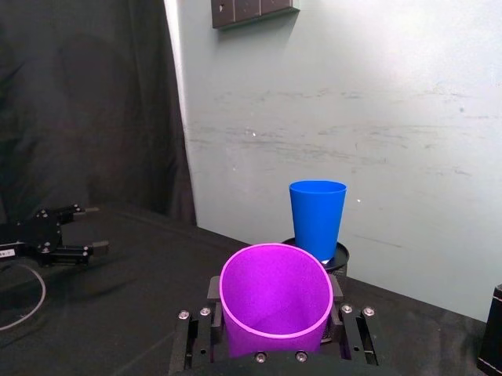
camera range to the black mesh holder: 331mm.
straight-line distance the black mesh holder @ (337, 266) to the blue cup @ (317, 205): 71mm.
